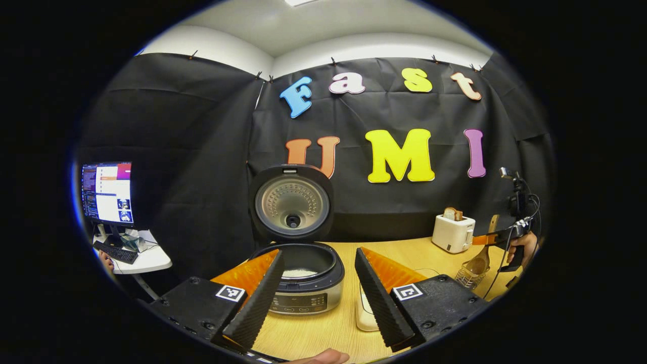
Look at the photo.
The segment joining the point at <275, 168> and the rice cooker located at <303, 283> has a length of 10.9 inches.
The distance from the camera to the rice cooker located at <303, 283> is 9.2 inches.
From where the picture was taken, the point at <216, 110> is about 28.1 inches away.
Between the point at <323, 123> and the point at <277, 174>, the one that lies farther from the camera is the point at <323, 123>.
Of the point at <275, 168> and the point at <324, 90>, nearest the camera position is the point at <275, 168>.
